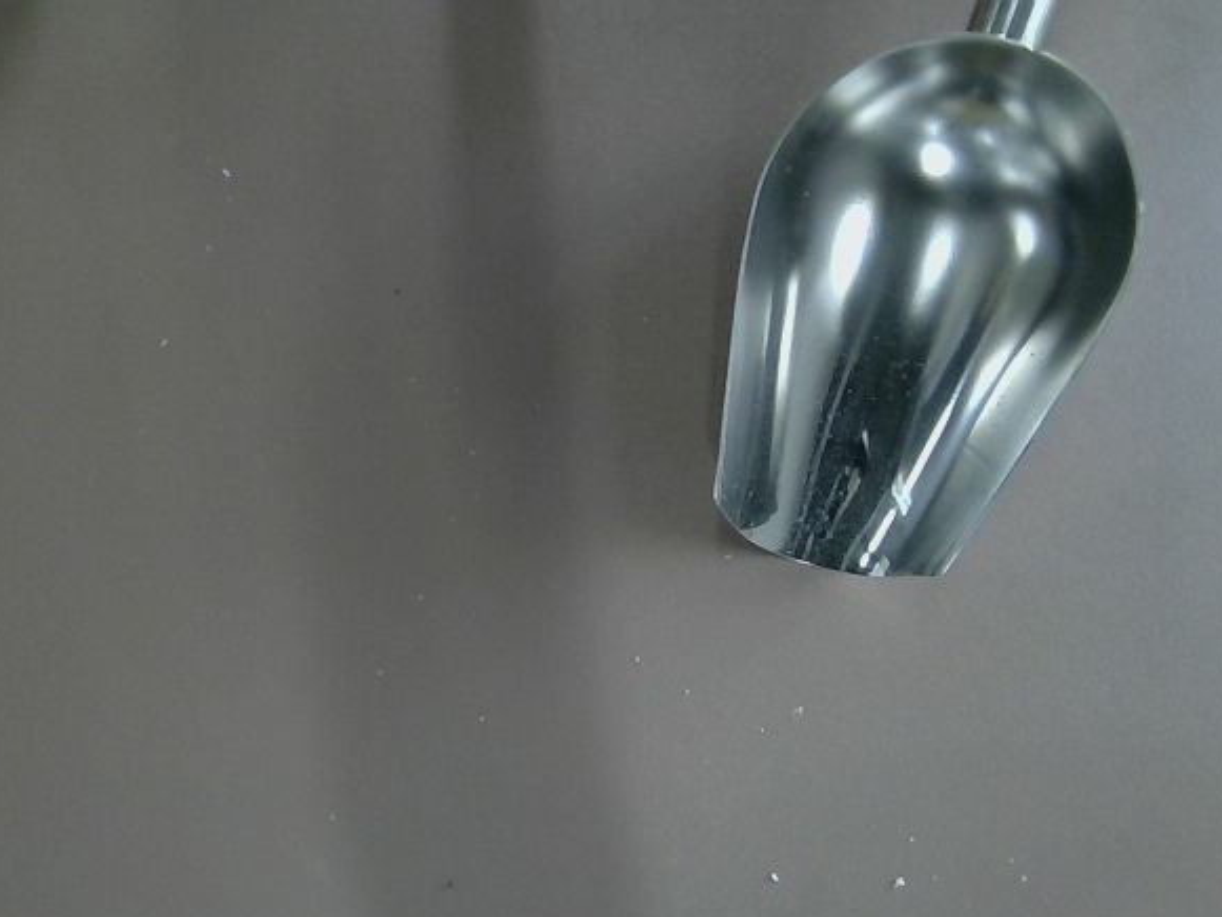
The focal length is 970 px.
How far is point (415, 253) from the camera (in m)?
0.30
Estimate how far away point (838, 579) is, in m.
0.30
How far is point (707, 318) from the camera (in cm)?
29.9
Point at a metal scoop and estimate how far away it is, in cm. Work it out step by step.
Position in the image: (941, 236)
Endpoints: (747, 245), (1102, 316)
Apparent span = √((1102 - 747)² + (316 - 245)²) = 362 px
Actual span ≈ 9.4 cm
Distance = focal length · actual span / apparent span = 970 · 9.4 / 362 = 25.2 cm
